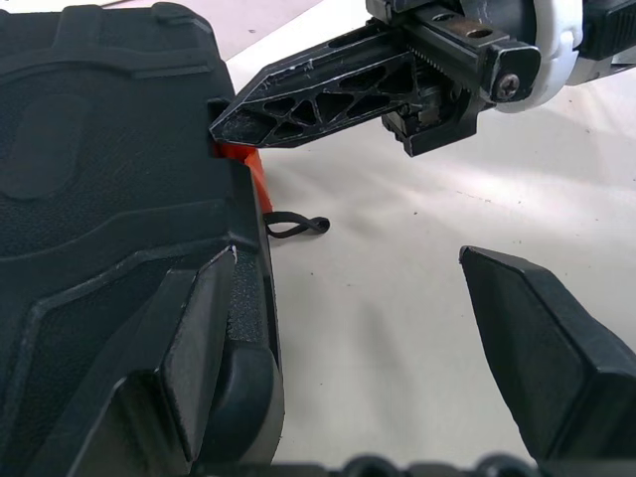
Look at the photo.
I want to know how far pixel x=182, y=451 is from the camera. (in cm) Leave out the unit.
6.8
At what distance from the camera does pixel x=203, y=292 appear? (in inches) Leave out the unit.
3.1
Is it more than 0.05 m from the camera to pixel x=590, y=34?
Yes
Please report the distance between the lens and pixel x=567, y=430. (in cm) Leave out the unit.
6.5
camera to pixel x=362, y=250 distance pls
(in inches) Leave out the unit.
7.0
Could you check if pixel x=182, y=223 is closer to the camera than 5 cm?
No
